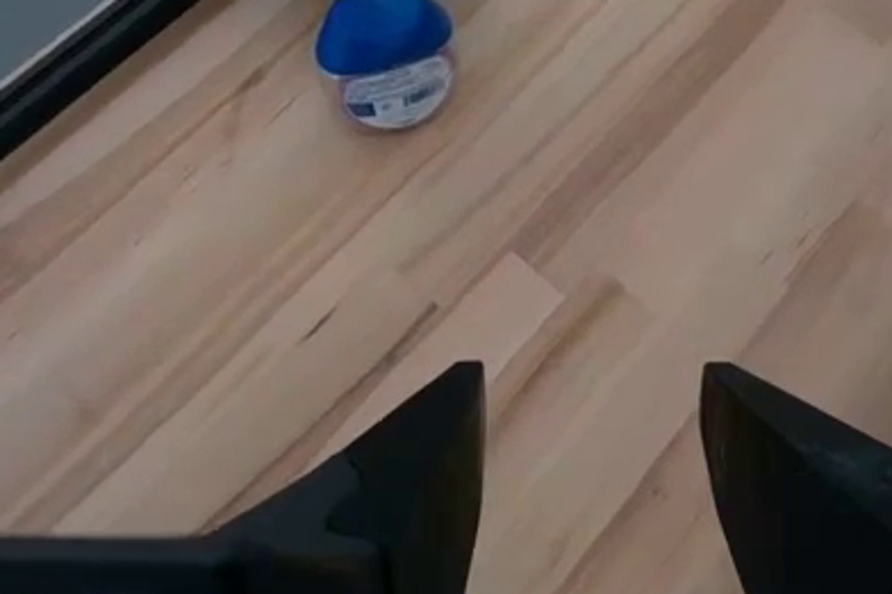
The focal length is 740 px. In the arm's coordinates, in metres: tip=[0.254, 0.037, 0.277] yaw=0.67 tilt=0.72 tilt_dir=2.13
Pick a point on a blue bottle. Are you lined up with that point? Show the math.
Blue bottle: at (383, 51)
Where the gripper would land, going straight down: (498, 511)
Error right in the image ≈ -0.066 m
Error up in the image ≈ 0.210 m
Image right, in the arm's axes = (cos(yaw), sin(yaw)) = (cos(0.67), sin(0.67)) = (0.784, 0.621)
Image up, in the arm's axes = (-sin(yaw), cos(yaw)) = (-0.621, 0.784)
Move = error right * image right + error up * image up = -0.066 * (0.784, 0.621) + 0.210 * (-0.621, 0.784) = (-0.182, 0.124) m
Target = tip + move = (0.254, 0.037) + (-0.182, 0.124) = (0.072, 0.161) m
Distance to move = sqrt((-0.182)^2 + 0.124^2) = 0.220 m
Lined up (within 0.02 m)? 0.220 >= 0.02, so no
